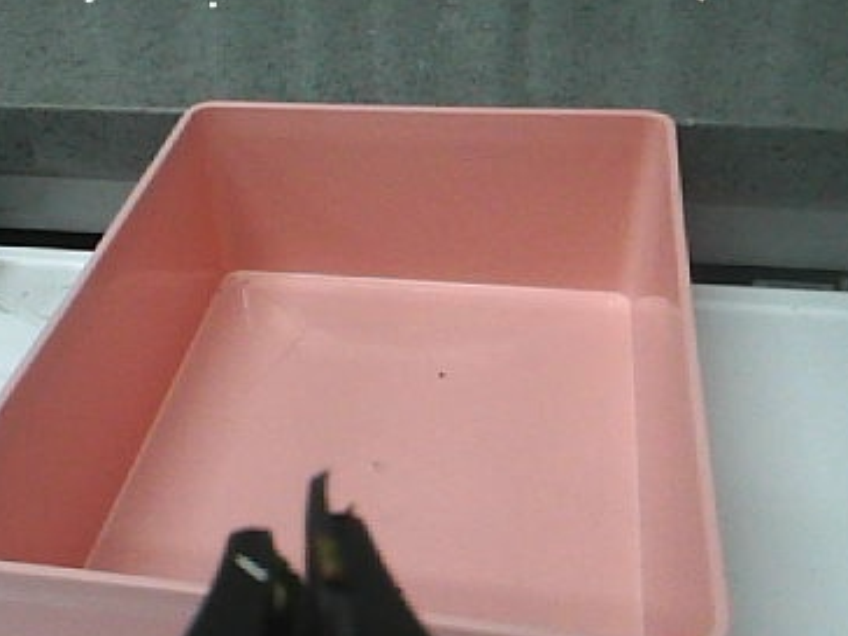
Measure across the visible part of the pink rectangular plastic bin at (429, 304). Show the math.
Real size ≈ 23.5 cm
Edges: (13, 383), (710, 480)
Size in pixels = √((710 − 13)² + (480 − 383)²) = 704 px
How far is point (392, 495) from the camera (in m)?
0.486
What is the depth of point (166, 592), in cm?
32.6
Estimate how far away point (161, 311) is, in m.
0.540
